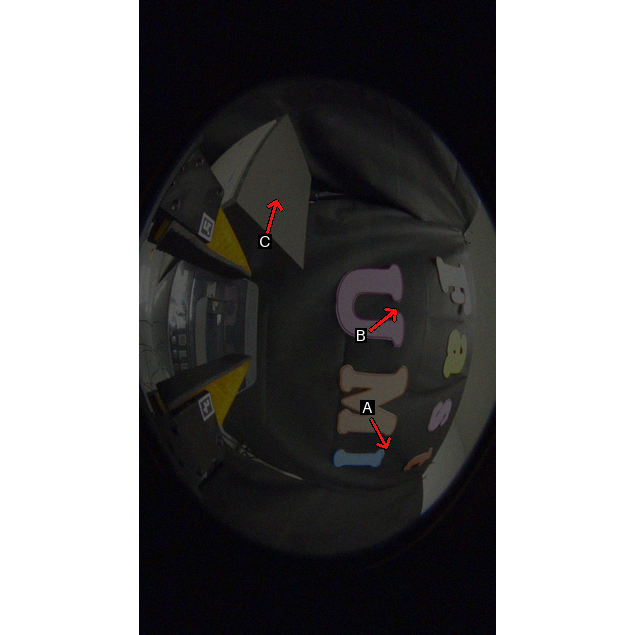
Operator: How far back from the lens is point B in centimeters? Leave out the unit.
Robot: 53.1
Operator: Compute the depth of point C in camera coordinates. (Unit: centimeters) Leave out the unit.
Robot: 24.7
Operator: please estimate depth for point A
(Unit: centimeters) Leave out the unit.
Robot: 49.1
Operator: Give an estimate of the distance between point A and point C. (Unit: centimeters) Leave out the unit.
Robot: 97.4
